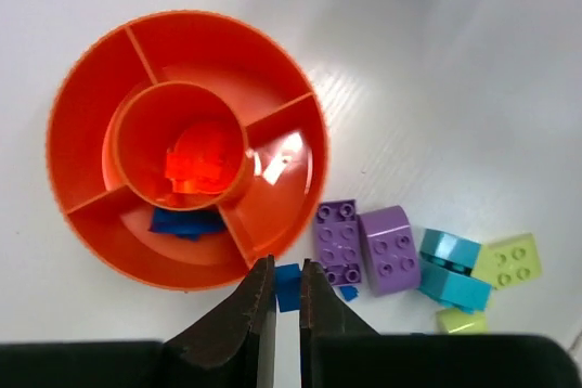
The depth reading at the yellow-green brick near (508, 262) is 12.7 inches.
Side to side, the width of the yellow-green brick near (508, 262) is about 1.3 inches.
